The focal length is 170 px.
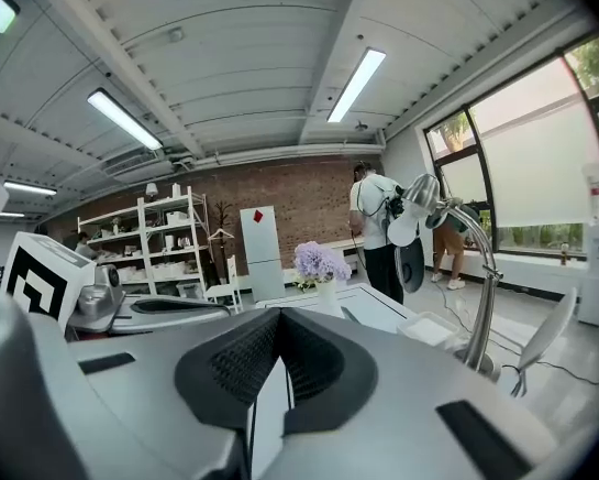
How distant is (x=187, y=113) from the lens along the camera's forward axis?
1593 millimetres

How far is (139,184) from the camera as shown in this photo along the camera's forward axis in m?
2.458

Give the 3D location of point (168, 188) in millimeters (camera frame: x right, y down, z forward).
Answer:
(-2607, -1006, 2663)

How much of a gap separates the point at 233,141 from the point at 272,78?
1510mm

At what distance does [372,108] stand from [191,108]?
270.2 cm

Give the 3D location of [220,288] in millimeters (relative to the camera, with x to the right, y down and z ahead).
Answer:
(-1104, 703, 2151)

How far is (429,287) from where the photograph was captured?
2093 mm

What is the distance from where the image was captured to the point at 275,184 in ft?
9.864

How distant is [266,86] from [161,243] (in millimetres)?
3209

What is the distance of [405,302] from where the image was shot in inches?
76.11

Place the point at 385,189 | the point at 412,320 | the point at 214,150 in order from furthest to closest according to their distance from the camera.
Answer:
the point at 214,150 > the point at 385,189 > the point at 412,320

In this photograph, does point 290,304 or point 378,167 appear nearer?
point 290,304

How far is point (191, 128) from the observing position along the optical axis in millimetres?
1919

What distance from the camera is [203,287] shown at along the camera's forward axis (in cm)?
231.1

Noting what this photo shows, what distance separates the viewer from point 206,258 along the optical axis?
2.665 meters

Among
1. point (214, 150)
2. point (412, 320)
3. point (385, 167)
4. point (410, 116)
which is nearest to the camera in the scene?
point (412, 320)

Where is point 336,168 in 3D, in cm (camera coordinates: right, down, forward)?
(77.5, -143.3, 318.5)

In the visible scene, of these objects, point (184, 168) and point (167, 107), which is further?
point (184, 168)

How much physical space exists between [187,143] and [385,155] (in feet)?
12.661

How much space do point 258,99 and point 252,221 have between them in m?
1.717

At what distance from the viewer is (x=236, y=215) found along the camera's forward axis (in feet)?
9.654

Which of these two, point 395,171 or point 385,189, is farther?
point 395,171

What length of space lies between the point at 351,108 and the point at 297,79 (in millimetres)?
1096
